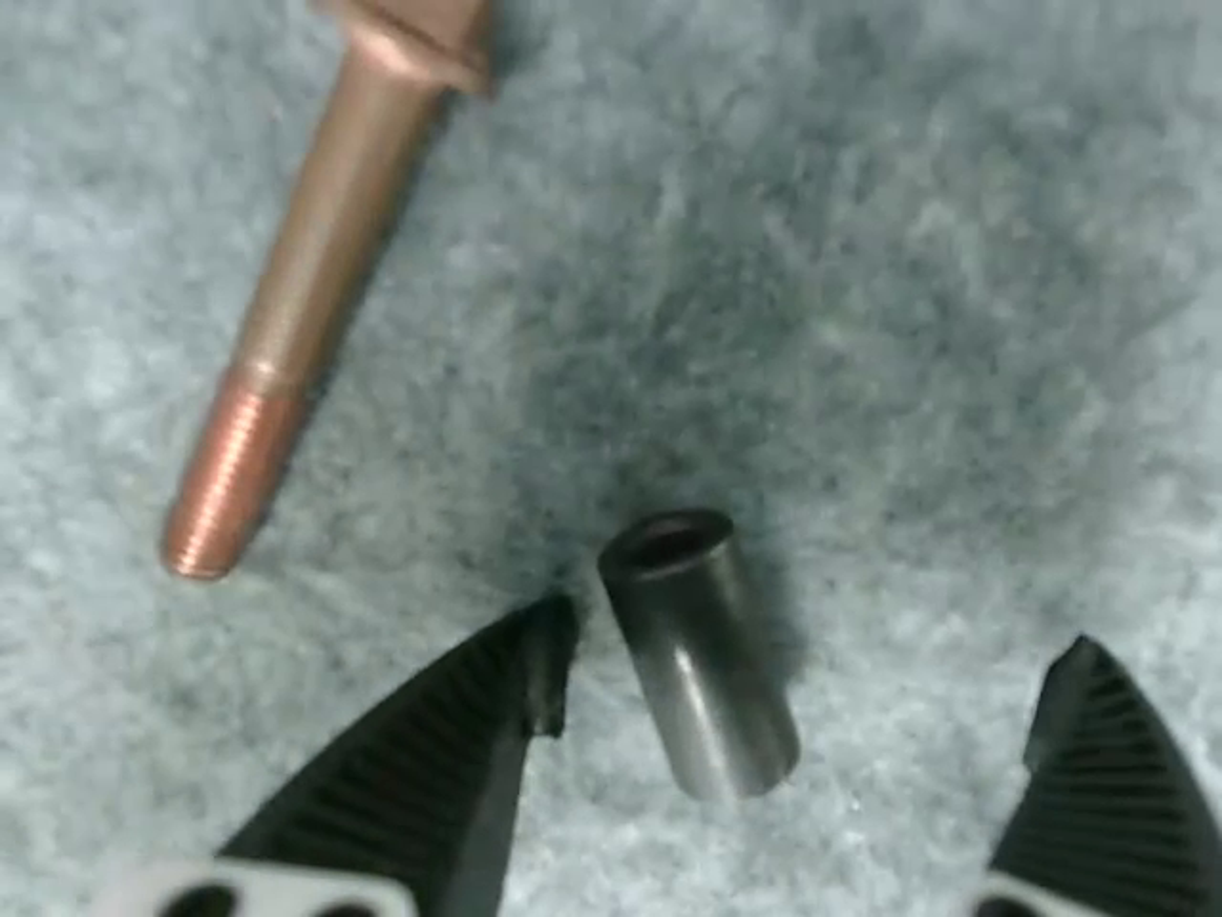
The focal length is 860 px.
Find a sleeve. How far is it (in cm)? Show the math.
Location: (695, 648)
Edge pixels: (655, 514), (743, 796)
Apparent span = √((743 - 655)² + (796 - 514)²) = 295 px
Real span ≈ 3.6 cm
Distance from the camera = focal length × real span / apparent span = 860 × 3.6 / 295 = 10.5 cm
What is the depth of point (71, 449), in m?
0.101
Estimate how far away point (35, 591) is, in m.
0.107
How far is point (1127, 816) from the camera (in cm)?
7.9
